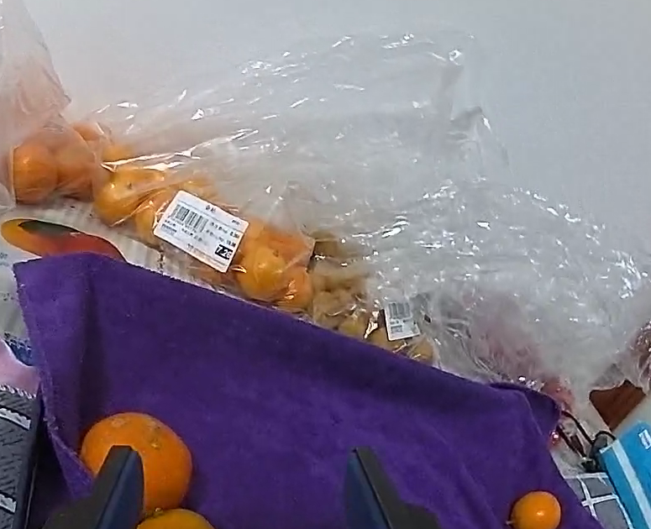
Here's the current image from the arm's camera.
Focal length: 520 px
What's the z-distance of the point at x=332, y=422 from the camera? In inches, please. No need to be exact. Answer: 11 inches.
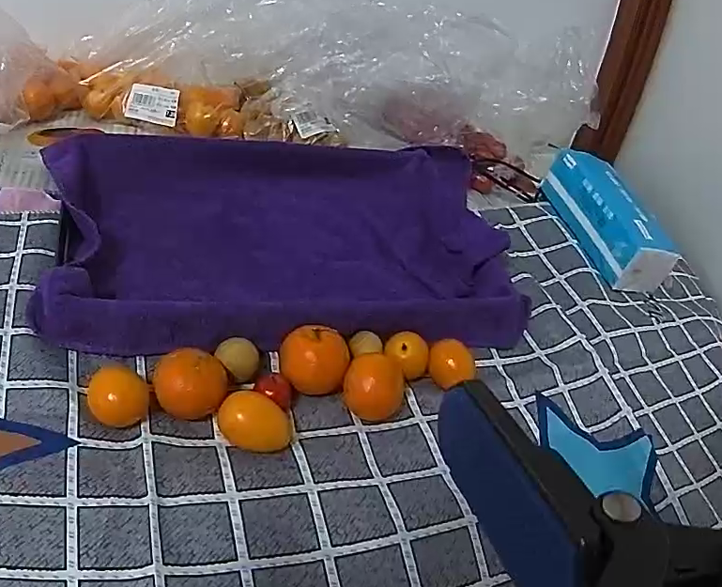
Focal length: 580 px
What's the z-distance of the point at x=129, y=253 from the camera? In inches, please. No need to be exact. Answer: 15 inches.
